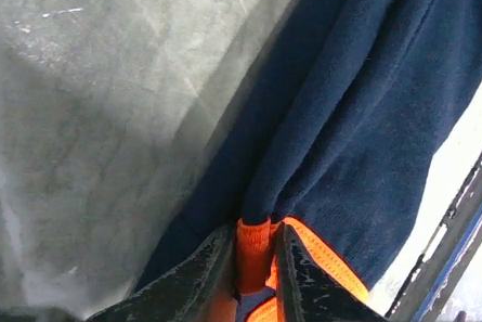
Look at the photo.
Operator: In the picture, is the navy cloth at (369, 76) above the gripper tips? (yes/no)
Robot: yes
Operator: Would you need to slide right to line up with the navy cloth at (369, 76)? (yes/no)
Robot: yes
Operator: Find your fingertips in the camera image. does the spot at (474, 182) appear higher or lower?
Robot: higher
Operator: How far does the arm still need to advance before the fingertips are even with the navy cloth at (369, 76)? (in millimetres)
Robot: roughly 39 millimetres
